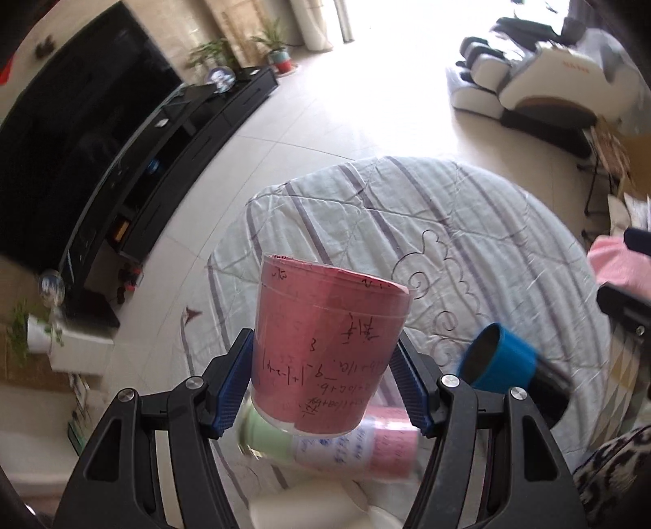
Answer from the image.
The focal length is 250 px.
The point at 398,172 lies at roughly 26.4 centimeters from the camera.
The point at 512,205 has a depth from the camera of 21.9 centimeters.
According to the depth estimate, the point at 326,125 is 128.8 centimeters from the camera.
